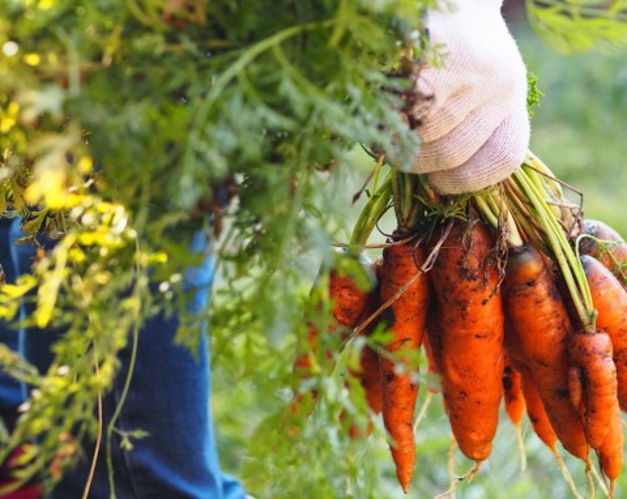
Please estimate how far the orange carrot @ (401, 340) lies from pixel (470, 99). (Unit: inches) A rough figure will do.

7 inches

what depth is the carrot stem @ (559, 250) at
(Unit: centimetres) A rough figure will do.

91 centimetres

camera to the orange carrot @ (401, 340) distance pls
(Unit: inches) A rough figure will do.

36 inches

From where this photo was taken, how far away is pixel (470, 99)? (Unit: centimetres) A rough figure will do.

83 centimetres

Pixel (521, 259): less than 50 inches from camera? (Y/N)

Y

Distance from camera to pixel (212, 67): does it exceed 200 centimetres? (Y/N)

N

